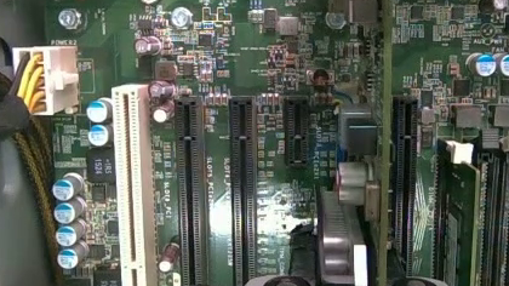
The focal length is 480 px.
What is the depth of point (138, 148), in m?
0.172
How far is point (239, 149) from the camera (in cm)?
18.3
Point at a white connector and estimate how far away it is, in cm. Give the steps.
Pixel: (61, 59)
Endpoints: (44, 46), (48, 114)
Size in the image = √((48 - 44)² + (114 - 46)²) = 68 px
Real size ≈ 2.3 cm
Distance = focal length · real size / size in the image = 480 · 2.3 / 68 = 16.2 cm
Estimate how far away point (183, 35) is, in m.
0.180
